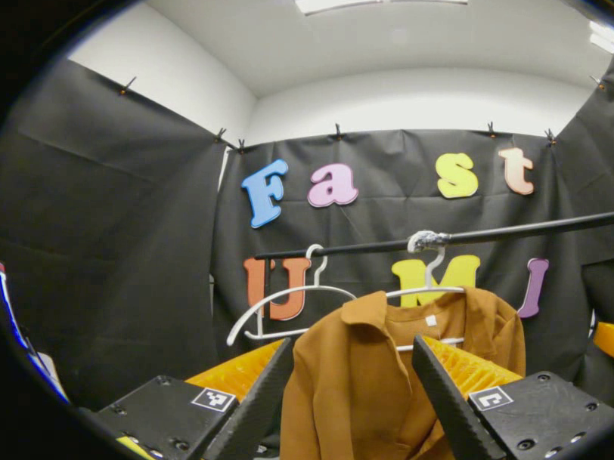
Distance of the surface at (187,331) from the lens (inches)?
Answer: 33.4
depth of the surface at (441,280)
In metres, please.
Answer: 0.723
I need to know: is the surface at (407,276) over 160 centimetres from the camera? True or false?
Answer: False
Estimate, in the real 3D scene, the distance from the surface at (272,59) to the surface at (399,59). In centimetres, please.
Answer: 123.2
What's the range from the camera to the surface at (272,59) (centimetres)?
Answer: 184.4
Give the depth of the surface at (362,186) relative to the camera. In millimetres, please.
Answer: 957
